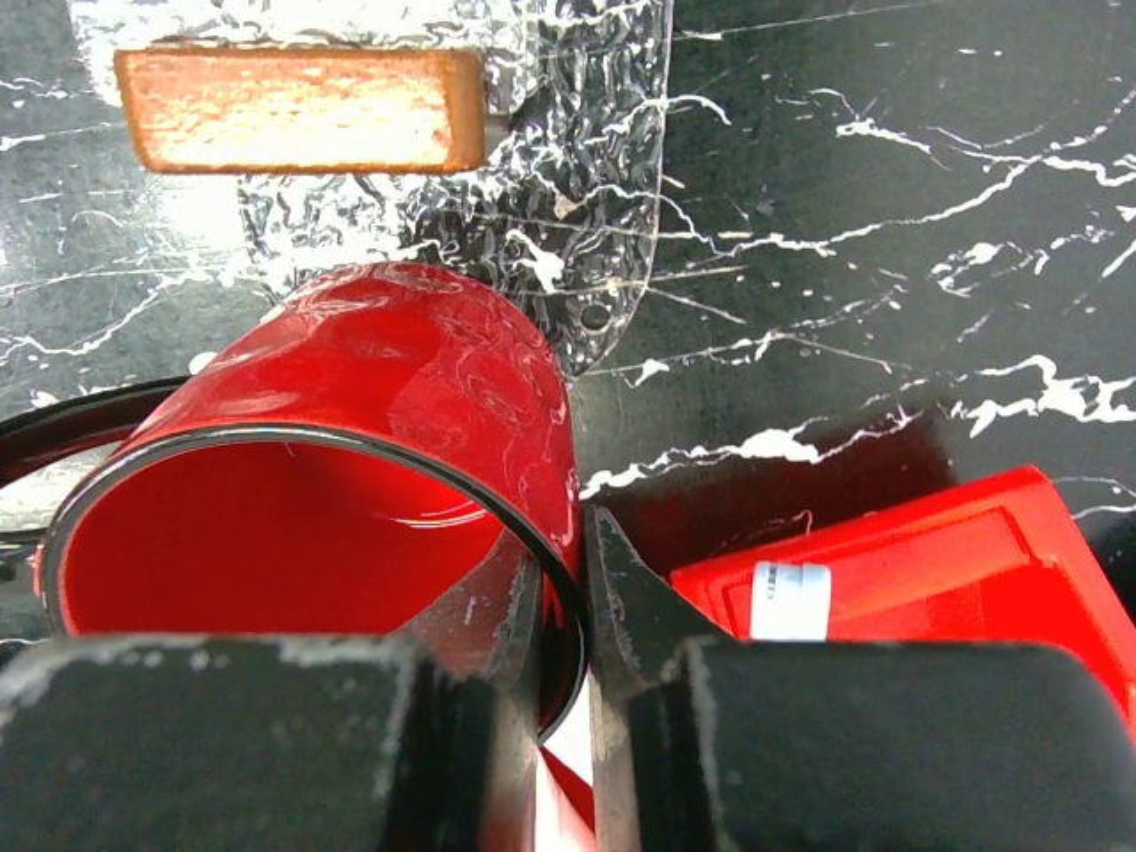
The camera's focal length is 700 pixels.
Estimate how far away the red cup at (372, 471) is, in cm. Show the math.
Physical size ≈ 6.9 cm
Edges: (138, 430), (577, 507)
Size in pixels = sqrt((577 - 138)^2 + (507 - 430)^2) = 446 px
Depth = focal length * physical size / size in pixels = 700 * 6.9 / 446 = 10.8 cm
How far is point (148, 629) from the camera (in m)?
0.125
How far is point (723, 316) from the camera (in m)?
0.216
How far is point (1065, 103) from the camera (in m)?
0.189
